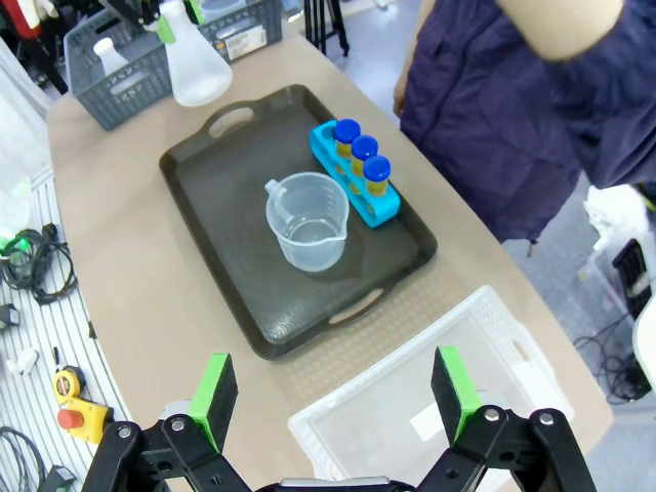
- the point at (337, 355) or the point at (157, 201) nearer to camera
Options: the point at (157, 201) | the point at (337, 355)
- the point at (337, 355)
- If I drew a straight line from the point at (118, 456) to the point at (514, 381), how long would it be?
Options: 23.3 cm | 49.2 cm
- 49.2 cm
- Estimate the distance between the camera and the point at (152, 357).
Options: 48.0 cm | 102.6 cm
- 48.0 cm
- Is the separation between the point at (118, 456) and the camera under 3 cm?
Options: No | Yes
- No
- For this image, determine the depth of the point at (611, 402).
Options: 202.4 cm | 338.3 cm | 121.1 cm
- 121.1 cm
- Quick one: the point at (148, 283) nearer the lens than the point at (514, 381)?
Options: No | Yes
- No
